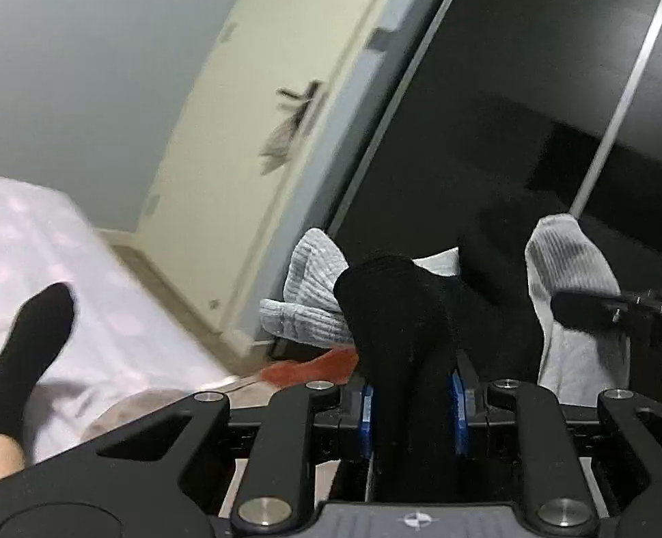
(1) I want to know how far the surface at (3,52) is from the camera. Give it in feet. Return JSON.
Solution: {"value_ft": 4.8}
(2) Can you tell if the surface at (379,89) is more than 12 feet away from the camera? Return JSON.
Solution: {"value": false}
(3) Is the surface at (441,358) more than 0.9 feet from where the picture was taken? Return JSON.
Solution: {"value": false}
